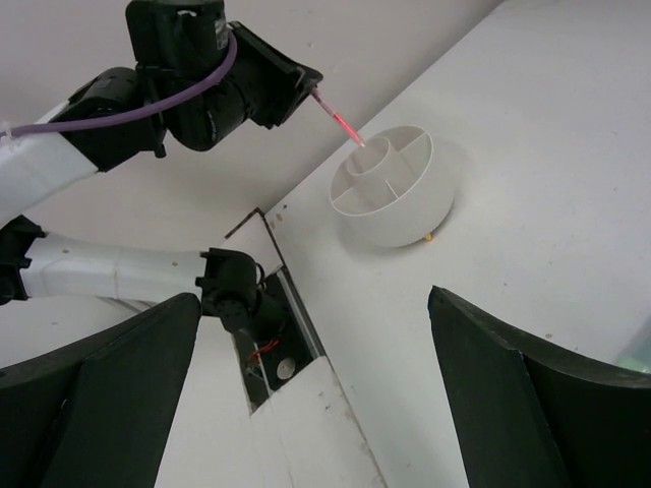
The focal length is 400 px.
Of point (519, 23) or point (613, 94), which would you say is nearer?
point (613, 94)

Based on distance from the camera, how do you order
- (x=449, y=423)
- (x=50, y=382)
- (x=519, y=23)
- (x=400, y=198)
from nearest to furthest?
1. (x=50, y=382)
2. (x=449, y=423)
3. (x=400, y=198)
4. (x=519, y=23)

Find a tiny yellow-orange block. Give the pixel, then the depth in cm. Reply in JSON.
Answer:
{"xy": [429, 237], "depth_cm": 50.9}

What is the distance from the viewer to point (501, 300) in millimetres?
411

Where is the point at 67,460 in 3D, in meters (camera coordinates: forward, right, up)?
(0.075, -0.049, -0.040)

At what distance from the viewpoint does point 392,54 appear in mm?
744

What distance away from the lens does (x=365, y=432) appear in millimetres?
417

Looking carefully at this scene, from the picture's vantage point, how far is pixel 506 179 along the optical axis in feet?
1.62

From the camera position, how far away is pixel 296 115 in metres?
0.74

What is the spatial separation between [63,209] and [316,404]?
55.5 centimetres

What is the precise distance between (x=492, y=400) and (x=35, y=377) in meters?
0.10

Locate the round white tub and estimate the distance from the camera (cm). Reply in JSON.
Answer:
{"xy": [392, 187], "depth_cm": 47.3}

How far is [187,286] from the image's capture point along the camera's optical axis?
0.48 meters

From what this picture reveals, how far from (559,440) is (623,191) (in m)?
0.43

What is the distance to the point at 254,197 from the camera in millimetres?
804

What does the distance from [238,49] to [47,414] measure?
0.38 m

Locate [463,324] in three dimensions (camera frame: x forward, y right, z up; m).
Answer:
(0.113, 0.038, -0.022)

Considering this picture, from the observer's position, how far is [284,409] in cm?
49.6
